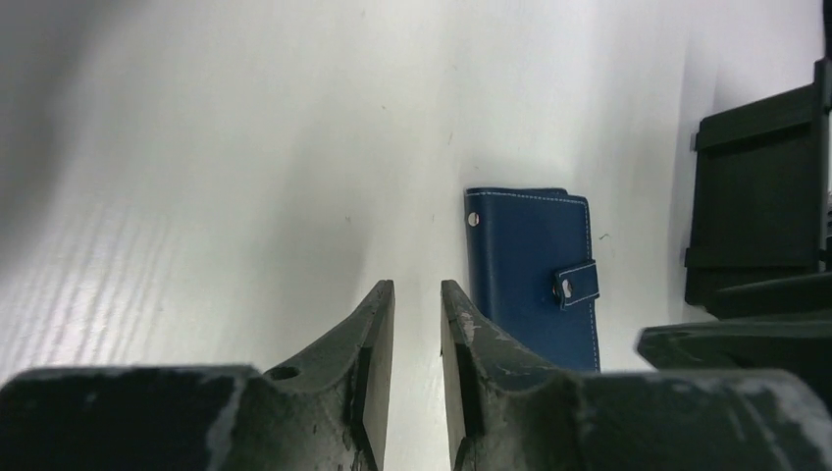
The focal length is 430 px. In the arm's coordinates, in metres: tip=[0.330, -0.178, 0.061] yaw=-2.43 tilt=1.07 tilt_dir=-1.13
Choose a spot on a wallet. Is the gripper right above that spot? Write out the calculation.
Wallet: at (533, 274)
Going straight down, the gripper lands at: (366, 289)
Offset right in the picture ≈ 0.087 m
Offset up in the picture ≈ 0.008 m
Picture right, in the arm's axes = (cos(yaw), sin(yaw)) = (cos(-2.43), sin(-2.43)) = (-0.757, -0.653)
Picture up, in the arm's axes = (-sin(yaw), cos(yaw)) = (0.653, -0.757)
Move = offset right * picture right + offset up * picture up = 0.087 * (-0.757, -0.653) + 0.008 * (0.653, -0.757) = (-0.061, -0.063) m
New position = tip + move = (0.330, -0.178) + (-0.061, -0.063) = (0.269, -0.241) m
Length of the move = sqrt((-0.061)^2 + (-0.063)^2) = 0.088 m
Lined up (within 0.02 m)? 0.088 >= 0.02, so no
